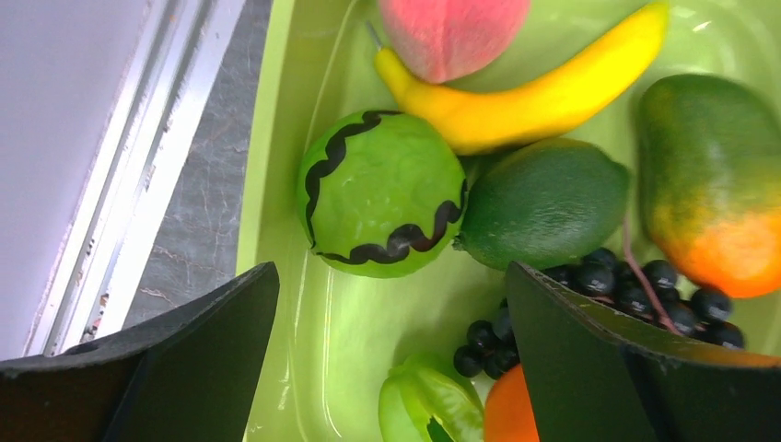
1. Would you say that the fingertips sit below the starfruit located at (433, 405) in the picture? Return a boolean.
false
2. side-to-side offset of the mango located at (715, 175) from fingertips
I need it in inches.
right: 6.1 in
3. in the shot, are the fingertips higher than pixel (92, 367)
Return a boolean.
true
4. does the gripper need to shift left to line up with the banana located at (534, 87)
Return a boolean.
false
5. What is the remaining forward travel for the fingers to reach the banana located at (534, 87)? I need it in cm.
approximately 9.9 cm
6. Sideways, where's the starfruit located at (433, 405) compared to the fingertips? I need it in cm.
right: 2.0 cm
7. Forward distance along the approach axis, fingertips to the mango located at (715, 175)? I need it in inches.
approximately 2.2 in
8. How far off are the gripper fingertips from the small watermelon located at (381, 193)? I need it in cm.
approximately 3.2 cm
